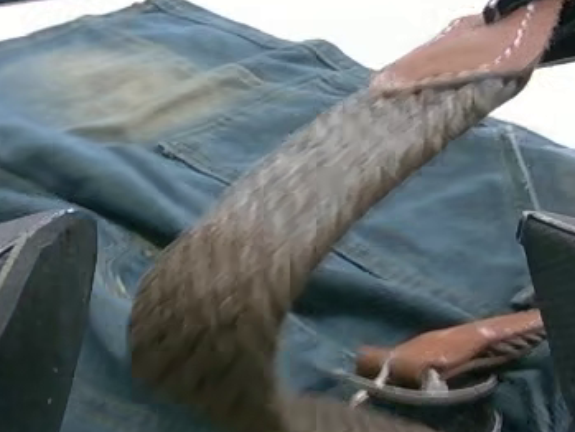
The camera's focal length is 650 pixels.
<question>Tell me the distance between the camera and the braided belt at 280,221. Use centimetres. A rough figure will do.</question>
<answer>about 10 centimetres</answer>
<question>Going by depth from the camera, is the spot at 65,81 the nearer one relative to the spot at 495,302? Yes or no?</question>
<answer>no</answer>
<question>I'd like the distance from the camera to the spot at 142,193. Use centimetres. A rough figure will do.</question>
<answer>about 28 centimetres</answer>
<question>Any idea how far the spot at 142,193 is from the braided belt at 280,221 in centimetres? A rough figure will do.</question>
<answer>about 19 centimetres</answer>
